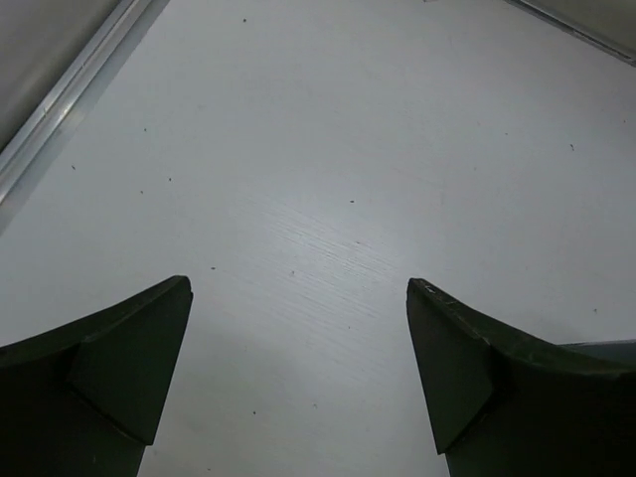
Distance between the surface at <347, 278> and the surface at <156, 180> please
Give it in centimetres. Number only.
21
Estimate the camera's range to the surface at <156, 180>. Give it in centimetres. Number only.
38
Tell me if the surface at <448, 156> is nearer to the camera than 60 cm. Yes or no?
Yes.
